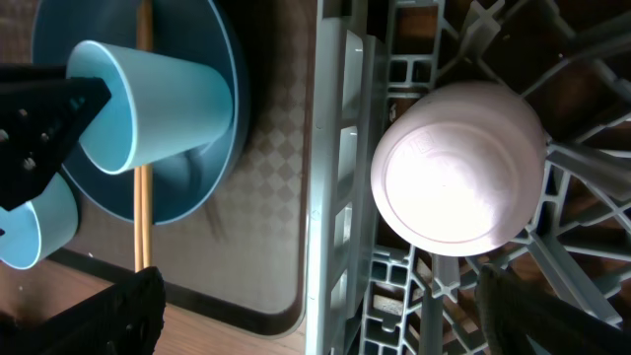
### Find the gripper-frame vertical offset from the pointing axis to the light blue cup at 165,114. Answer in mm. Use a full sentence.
For the arm to point straight at the light blue cup at 165,114, its up/down shift in the end effector's frame is 26 millimetres up.

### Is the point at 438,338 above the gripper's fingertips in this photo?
No.

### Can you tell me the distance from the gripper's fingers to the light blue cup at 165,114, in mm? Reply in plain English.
Straight-line range from the fingertips to the light blue cup at 165,114: 144 millimetres.

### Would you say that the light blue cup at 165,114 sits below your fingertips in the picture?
No.

